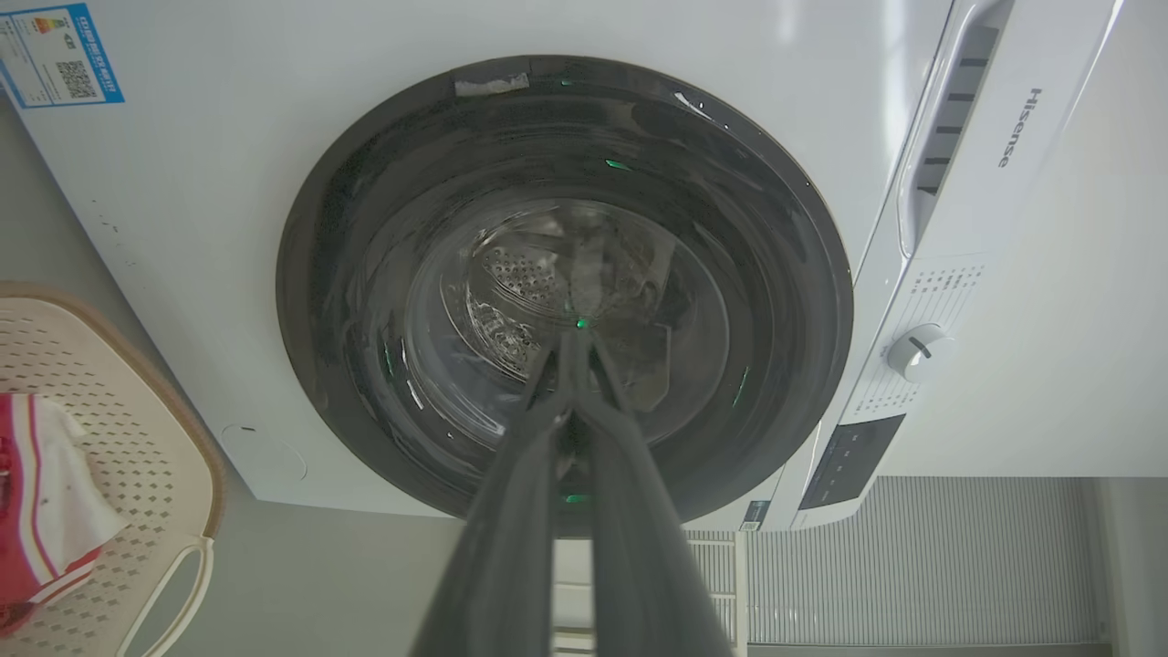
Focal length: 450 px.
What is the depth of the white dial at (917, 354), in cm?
42.0
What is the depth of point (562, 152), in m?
0.31
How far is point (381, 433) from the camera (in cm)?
46.2
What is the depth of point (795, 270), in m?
0.35
